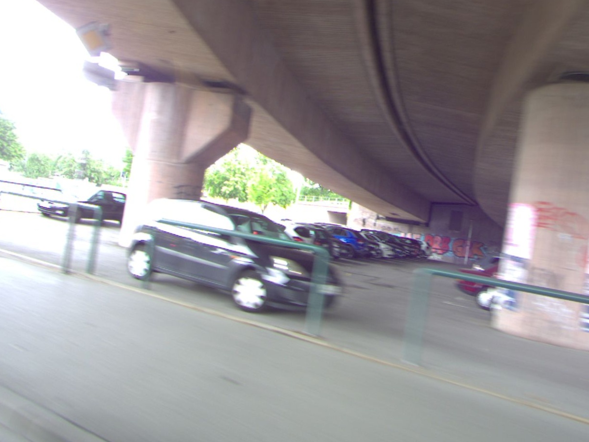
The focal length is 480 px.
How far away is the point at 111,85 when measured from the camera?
784 cm

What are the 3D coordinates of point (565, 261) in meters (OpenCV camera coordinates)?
(4.83, 0.70, 7.93)

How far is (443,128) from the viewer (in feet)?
70.2

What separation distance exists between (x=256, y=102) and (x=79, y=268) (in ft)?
26.9

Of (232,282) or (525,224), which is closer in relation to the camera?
(232,282)

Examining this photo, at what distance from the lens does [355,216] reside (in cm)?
4914

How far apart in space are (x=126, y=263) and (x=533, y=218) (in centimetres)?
818

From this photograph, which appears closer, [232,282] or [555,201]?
[232,282]

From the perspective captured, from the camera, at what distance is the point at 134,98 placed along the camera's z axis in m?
14.2

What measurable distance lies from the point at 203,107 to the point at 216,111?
0.39m

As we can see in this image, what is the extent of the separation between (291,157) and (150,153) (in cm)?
1094

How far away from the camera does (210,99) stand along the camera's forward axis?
536 inches

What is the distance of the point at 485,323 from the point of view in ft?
31.6

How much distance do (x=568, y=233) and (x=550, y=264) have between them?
24.4 inches

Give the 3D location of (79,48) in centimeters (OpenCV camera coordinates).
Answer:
(-307, -241, 745)

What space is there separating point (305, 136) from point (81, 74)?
13.3 meters

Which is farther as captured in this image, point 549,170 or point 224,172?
point 224,172

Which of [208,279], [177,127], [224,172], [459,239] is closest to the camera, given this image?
[208,279]

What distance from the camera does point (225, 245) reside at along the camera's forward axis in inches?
284

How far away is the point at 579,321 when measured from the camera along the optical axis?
7830 millimetres

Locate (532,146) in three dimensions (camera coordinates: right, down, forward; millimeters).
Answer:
(4570, -1382, 8617)

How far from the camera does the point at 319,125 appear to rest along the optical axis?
21.7 metres

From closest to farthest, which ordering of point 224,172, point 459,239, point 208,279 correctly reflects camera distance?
point 208,279
point 459,239
point 224,172
